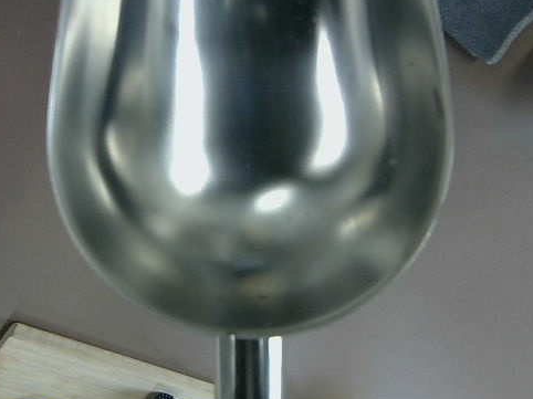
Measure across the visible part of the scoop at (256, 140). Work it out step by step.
True size: about 12.4 cm
Edge pixels: (48, 140), (450, 140)
Apparent size = 450 - 48 = 402 px
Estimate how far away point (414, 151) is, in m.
0.15
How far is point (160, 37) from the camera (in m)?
0.15
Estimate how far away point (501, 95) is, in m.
0.36
